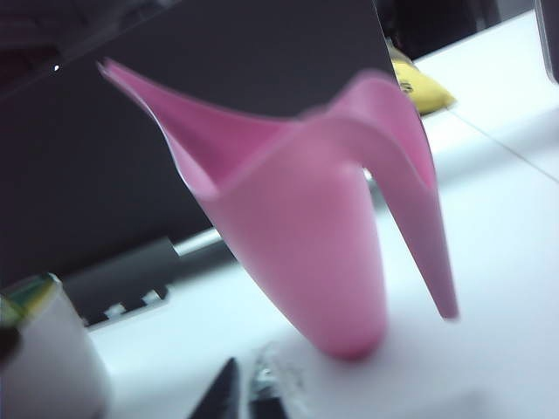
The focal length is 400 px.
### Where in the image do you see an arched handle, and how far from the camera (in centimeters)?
column 417, row 205, 22.9 centimeters

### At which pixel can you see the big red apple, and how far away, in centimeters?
I don't see the big red apple anywhere in the frame.

